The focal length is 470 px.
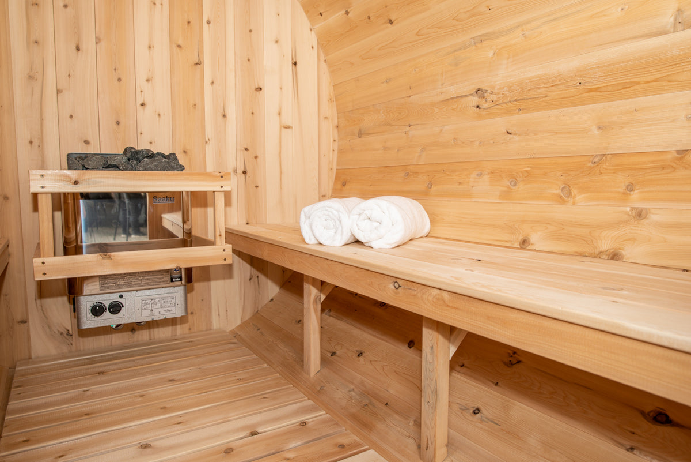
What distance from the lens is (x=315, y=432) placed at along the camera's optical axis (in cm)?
152

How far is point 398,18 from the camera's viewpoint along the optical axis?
207cm

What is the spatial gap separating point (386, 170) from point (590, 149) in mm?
1013

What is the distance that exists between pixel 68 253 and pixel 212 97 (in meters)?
1.07

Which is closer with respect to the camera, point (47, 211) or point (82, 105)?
point (47, 211)

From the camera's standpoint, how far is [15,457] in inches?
53.2

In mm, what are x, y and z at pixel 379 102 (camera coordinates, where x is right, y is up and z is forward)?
(166, 632, 2293)

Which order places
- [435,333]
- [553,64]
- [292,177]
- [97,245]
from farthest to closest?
1. [292,177]
2. [97,245]
3. [553,64]
4. [435,333]

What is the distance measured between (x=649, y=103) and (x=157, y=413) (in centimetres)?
181

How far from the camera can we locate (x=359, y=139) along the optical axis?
2471 millimetres

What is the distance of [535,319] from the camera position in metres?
0.89

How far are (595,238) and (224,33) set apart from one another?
2.03 metres

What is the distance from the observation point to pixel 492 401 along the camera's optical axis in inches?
55.8

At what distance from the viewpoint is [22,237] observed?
2072 mm

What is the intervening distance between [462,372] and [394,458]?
1.18 ft

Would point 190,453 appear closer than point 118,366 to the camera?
Yes

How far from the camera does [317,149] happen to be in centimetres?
272

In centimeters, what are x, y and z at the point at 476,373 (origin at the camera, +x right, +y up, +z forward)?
(43, -47, 153)

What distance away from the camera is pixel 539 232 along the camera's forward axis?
1.56 meters

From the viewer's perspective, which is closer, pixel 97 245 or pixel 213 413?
pixel 213 413

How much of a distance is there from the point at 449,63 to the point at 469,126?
0.92 feet

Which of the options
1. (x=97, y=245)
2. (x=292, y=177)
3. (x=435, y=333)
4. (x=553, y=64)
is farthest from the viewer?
(x=292, y=177)

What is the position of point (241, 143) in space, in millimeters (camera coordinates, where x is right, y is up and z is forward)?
(-563, 475, 2525)
